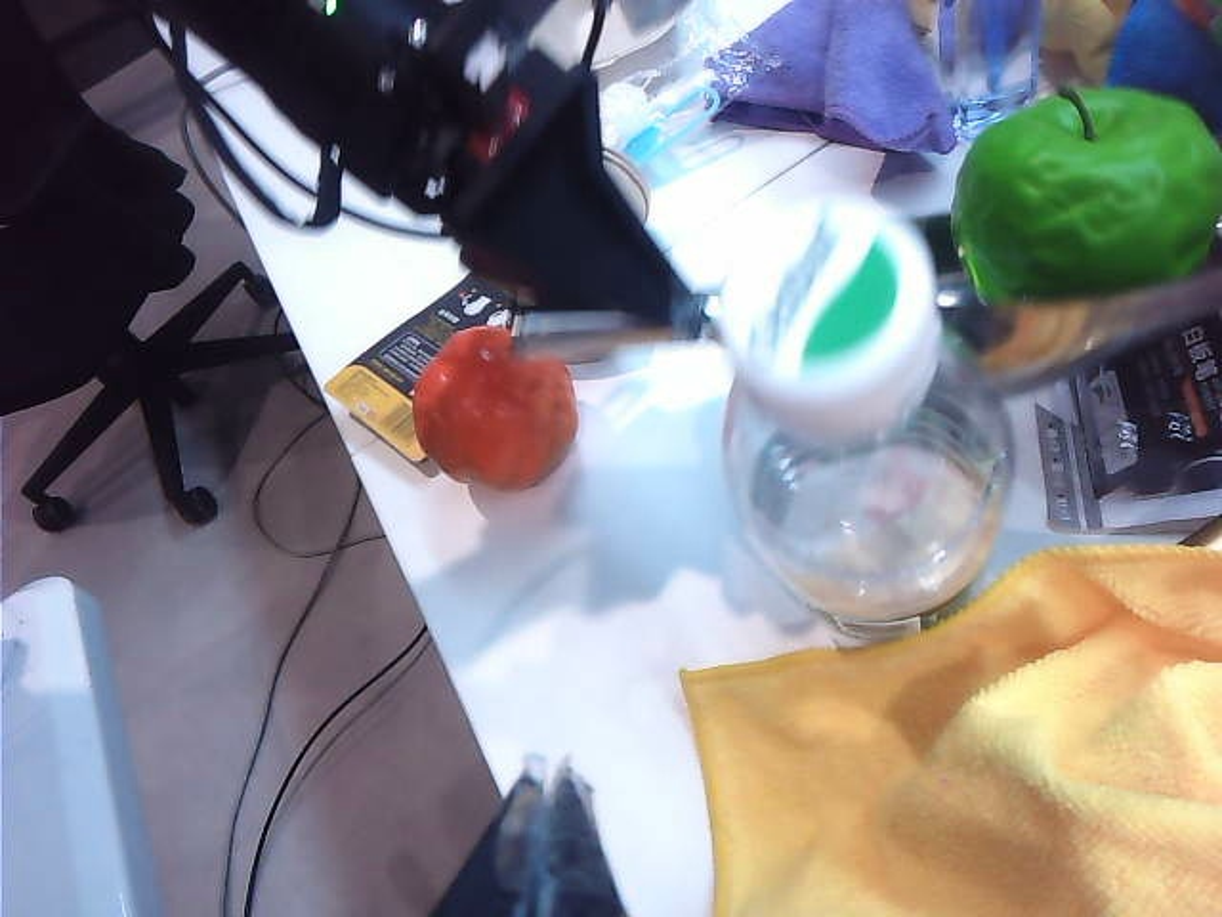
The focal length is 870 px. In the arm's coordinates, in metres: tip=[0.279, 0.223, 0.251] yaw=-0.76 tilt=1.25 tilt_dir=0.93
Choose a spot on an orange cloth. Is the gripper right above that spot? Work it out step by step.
Orange cloth: at (1016, 759)
Going straight down, the gripper lands: below the picture
Gap right in the picture ~ 0.061 m
Gap up in the picture ~ 0.045 m
Picture right, in the arm's axes = (cos(yaw), sin(yaw)) = (cos(-0.76), sin(-0.76)) = (0.725, -0.689)
Picture up, in the arm's axes = (-sin(yaw), cos(yaw)) = (0.689, 0.725)
Move = gap right * picture right + gap up * picture up = 0.061 * (0.725, -0.689) + 0.045 * (0.689, 0.725) = (0.075, -0.009) m
Goal = tip + move = (0.279, 0.223) + (0.075, -0.009) = (0.354, 0.214) m
Length of the move = sqrt(0.075**2 + (-0.009)**2) = 0.076 m
Lined up (within 0.02 m)? 0.076 >= 0.02, so no
